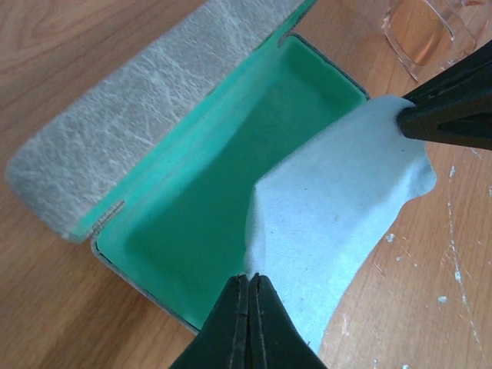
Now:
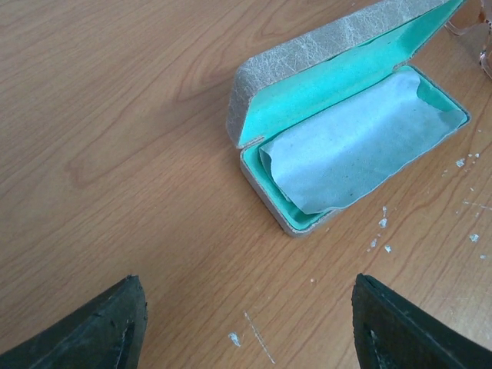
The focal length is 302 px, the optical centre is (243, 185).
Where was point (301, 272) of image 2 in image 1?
hidden
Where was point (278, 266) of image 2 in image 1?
[169, 334]
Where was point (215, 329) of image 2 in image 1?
out of view
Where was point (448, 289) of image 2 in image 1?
[370, 307]
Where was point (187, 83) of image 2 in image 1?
out of view
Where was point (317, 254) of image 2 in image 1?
hidden
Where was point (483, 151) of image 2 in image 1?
hidden
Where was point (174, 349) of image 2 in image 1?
out of view
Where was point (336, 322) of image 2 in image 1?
out of view
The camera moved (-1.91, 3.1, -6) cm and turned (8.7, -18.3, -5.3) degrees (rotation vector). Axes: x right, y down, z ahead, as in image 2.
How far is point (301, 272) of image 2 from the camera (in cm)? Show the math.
Match in image 1: hidden, so can't triangulate
Depth by eye ≈ 17.7 cm
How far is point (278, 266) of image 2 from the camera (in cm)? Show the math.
Match in image 1: (169, 334)
Lens distortion: small
Without the rotation = (169, 334) rotated by (-8.7, 18.3, 5.3) degrees = (248, 386)
Disparity in y = 386 - 266 = 120 px
Pixels from centre = 386 - 185 = 201 px
Depth = (focal length * move down - pixels from centre * move ahead) / disparity = (302 * 3.1 - 201 * (-6)) / 120 = (936.2 - (-1206)) / 120 = 2142.2 / 120 = 17.9 cm
